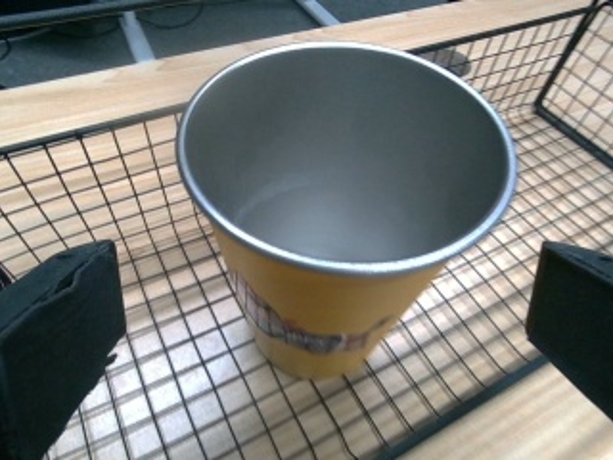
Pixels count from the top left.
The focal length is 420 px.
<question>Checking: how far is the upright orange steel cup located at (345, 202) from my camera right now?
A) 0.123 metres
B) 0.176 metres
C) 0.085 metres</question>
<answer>B</answer>
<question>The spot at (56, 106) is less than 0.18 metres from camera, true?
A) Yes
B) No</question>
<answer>B</answer>
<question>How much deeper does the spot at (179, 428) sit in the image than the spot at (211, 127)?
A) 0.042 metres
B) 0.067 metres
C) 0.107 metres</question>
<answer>A</answer>
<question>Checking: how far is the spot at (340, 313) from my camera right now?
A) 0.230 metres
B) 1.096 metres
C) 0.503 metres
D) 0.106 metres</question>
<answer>D</answer>
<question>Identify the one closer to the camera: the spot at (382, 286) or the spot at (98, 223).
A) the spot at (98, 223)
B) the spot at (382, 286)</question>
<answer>B</answer>
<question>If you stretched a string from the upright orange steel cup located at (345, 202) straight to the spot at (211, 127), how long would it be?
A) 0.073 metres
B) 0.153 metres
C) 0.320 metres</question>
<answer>A</answer>
